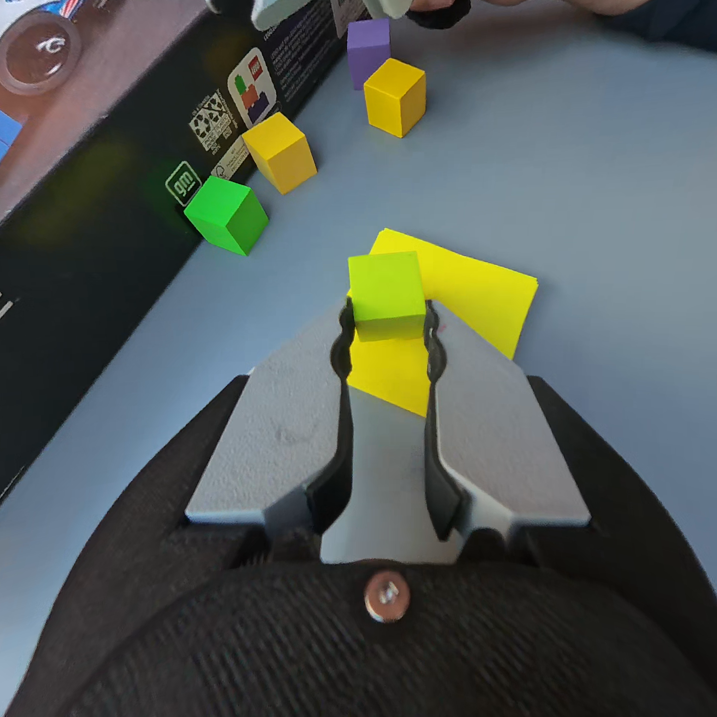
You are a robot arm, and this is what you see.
How far away from the viewer does the surface at (629,306) sit?
(1) 0.224 meters
(2) 0.158 meters
2
Give me the depth of the yellow foam block at (278,152).
(1) 0.187 meters
(2) 0.286 meters
(3) 0.670 meters
(4) 0.438 meters
1
How much distance separates the camera from the large dark cardboard toy-car box at (68,191)?
(1) 0.246 meters
(2) 0.083 meters
(3) 0.143 meters
3
How much is the distance from the surface at (120,337) to the green foam cube at (227,215)?
(1) 0.078 meters
(2) 0.118 meters
1
What distance separates the surface at (559,437) from the camera?
(1) 0.075 meters
(2) 0.142 meters
1
How far off is the green foam cube at (227,215) from whoever took this picture?
(1) 0.041 meters
(2) 0.085 meters
(3) 0.178 meters
(4) 0.020 meters
3
Taking 0.06 meters as the threshold, is the lime-green foam cube at (386,297) beyond it from the camera?
(1) No
(2) Yes
2
Could you check if the grey-blue desk at (618,229) is closer to the camera than 0.11 meters?
(1) No
(2) Yes
1
